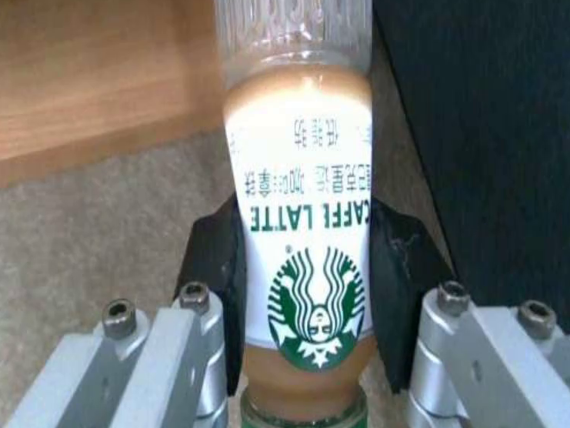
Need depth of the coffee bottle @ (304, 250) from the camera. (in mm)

105

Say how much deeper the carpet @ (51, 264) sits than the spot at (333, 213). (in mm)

266

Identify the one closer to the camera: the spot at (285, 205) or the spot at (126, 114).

spot at (285, 205)

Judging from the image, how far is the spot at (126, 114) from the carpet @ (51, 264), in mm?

140

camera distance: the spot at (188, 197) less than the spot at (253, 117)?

No.

